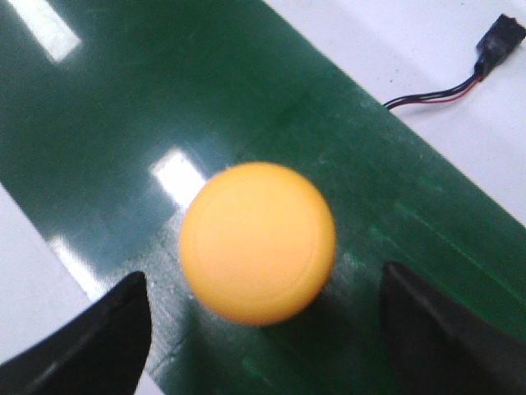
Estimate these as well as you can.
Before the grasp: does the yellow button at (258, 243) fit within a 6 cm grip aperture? Yes
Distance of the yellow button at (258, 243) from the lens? 9.5 cm
